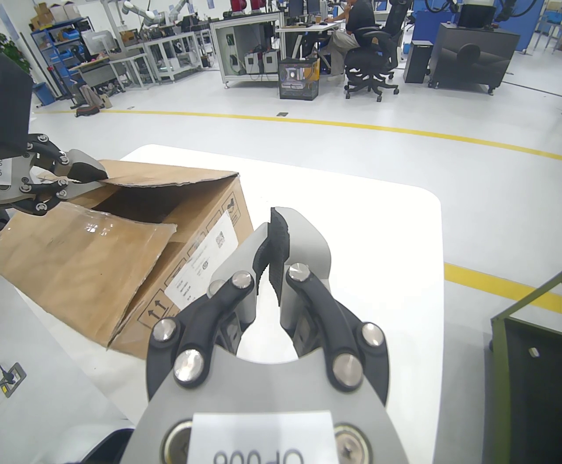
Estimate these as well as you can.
Relative to the camera, point (386, 32) sits at a depth of 2.16m.
Point (369, 265) lies at roughly 0.37m from the camera.
Out of point (251, 38) and point (445, 196), the one further from the camera is point (251, 38).
Measured from the camera, point (444, 196) sits behind point (400, 186) by 0.82m.
The actual distance between point (369, 265) and point (444, 196) is close to 1.33m.
Seen from the camera, point (64, 364) lies at a depth of 0.79m.
The 3D distance between point (64, 364) and point (386, 32) comes to 3.65m.
